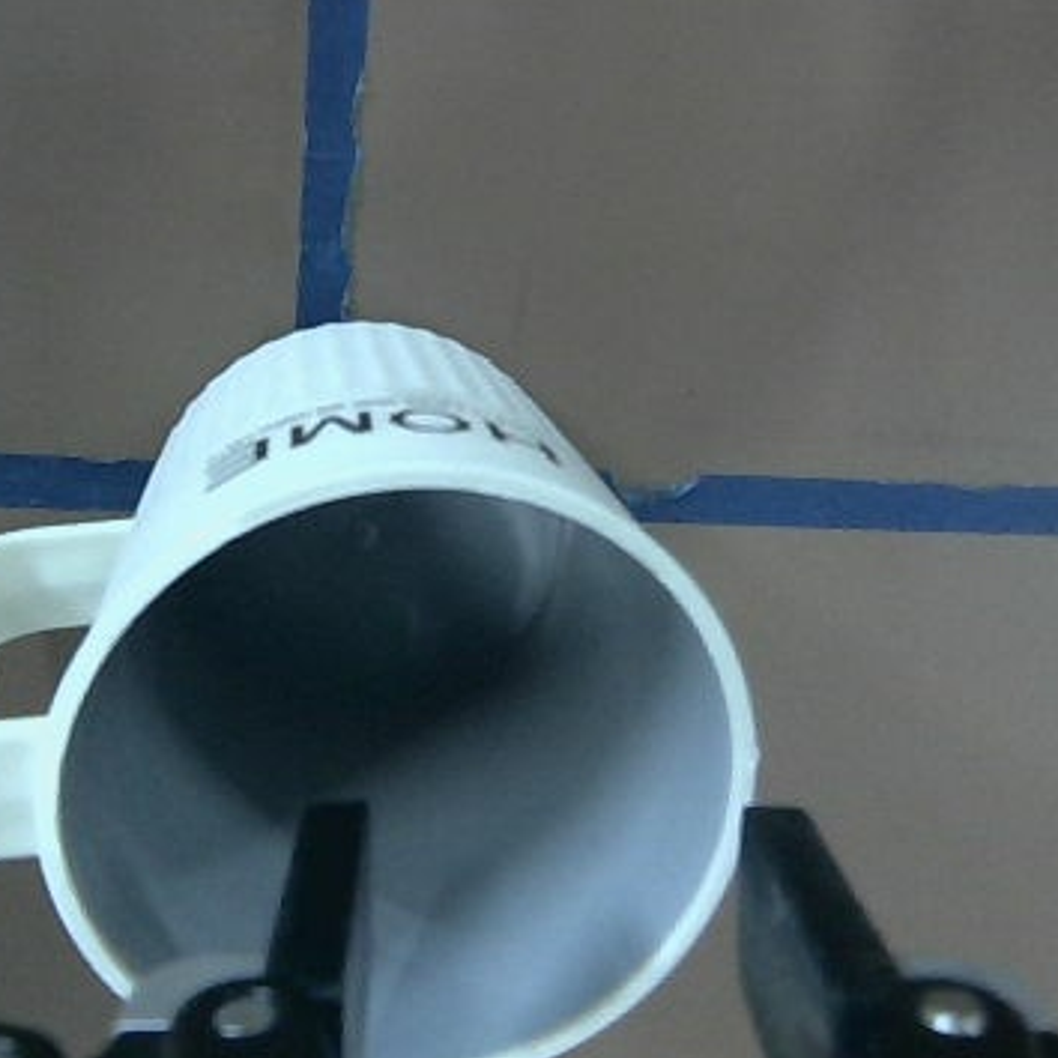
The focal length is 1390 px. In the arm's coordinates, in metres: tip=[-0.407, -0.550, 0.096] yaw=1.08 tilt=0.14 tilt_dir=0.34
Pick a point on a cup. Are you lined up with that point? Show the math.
Cup: at (381, 596)
Spot straight below the gripper: (462, 601)
Gap right in the picture ≈ -0.014 m
Gap up in the picture ≈ 0.001 m
Picture right, in the arm's axes = (cos(yaw), sin(yaw)) = (cos(1.08), sin(1.08)) = (0.471, 0.882)
Picture up, in the arm's axes = (-sin(yaw), cos(yaw)) = (-0.882, 0.471)
Move = gap right × picture right + gap up × picture up = -0.014 × (0.471, 0.882) + 0.001 × (-0.882, 0.471) = (-0.007, -0.012) m
Target = tip + move = (-0.407, -0.550) + (-0.007, -0.012) = (-0.414, -0.562) m
Length of the move = √((-0.007)² + (-0.012)²) = 0.014 m
Lined up (within 0.02 m)? 0.014 < 0.02, so yes
